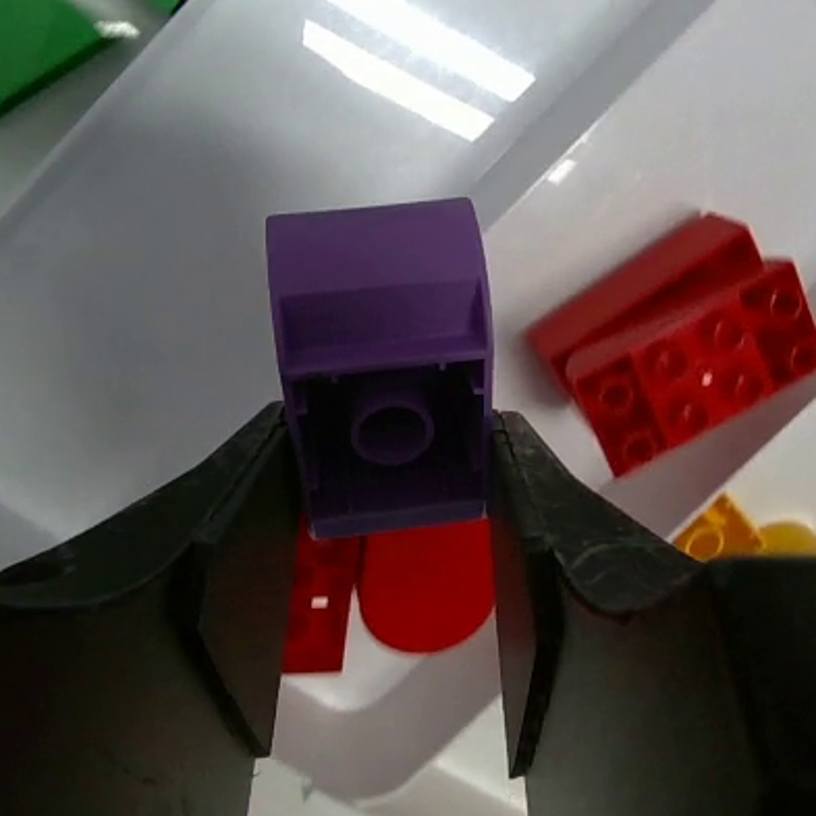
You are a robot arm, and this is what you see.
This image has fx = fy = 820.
A speaker who always confuses left and right asks for 'the left one' of the red rectangular lego at (657,385) and the plain purple lego at (381,287) in this picture. Which do they actually want, the red rectangular lego at (657,385) or the plain purple lego at (381,287)?
Answer: the red rectangular lego
After spinning the image a half circle, would the red rectangular lego at (657,385) lie right or left of centre?
Answer: left
